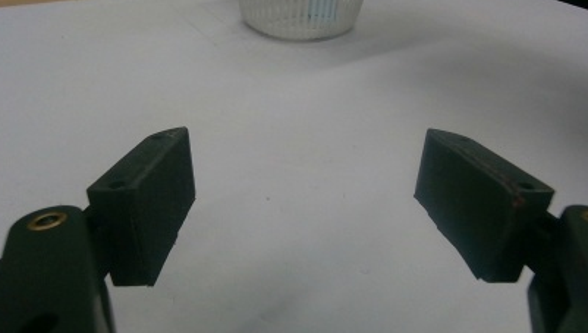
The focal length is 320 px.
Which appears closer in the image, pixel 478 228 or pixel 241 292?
pixel 478 228

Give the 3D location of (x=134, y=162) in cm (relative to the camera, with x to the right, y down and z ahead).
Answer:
(-4.2, -0.1, 8.2)

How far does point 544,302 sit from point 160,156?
9.6 centimetres

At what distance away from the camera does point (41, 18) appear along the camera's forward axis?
0.941 ft

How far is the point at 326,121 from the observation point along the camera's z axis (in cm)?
22.5

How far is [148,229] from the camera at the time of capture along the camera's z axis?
0.251 ft

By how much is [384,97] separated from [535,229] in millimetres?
195

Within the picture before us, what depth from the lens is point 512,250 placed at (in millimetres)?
76

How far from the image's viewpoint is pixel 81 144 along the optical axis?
0.184 m

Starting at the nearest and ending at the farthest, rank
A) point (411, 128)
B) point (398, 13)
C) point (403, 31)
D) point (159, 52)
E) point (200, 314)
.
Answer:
point (200, 314), point (411, 128), point (159, 52), point (403, 31), point (398, 13)

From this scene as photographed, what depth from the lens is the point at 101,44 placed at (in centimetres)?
26.6

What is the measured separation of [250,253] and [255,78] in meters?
0.154

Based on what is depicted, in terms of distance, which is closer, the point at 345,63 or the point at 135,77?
the point at 135,77

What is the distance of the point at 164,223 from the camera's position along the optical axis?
8.6 cm

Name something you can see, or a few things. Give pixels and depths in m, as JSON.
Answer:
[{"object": "basket", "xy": [302, 15], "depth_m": 0.283}]

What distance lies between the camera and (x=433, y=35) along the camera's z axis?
35.1 cm

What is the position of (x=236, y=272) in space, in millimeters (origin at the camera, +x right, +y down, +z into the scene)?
(-26, 47, 141)

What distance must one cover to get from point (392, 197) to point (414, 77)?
0.487ft
